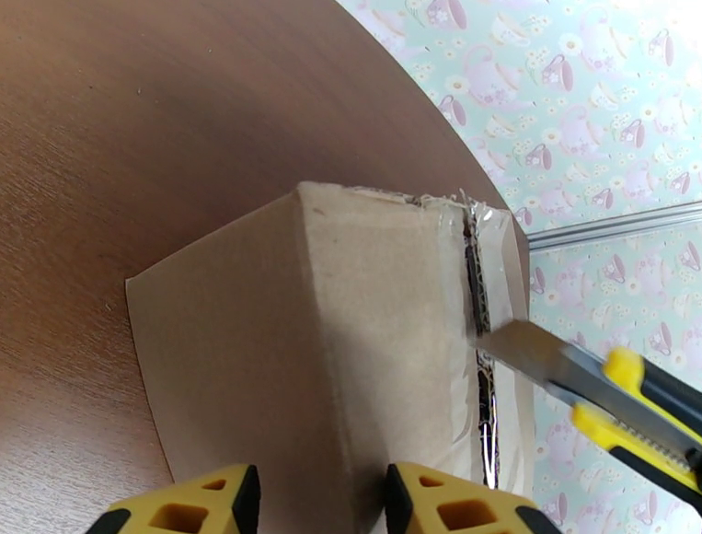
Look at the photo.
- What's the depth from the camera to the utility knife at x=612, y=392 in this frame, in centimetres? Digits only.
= 8.6
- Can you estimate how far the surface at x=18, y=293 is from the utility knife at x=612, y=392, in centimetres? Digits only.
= 25.2
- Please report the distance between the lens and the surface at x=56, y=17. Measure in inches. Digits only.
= 6.1
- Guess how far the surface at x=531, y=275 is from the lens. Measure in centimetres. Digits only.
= 81.6
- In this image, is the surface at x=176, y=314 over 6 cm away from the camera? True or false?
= true
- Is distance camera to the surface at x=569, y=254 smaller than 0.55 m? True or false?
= false
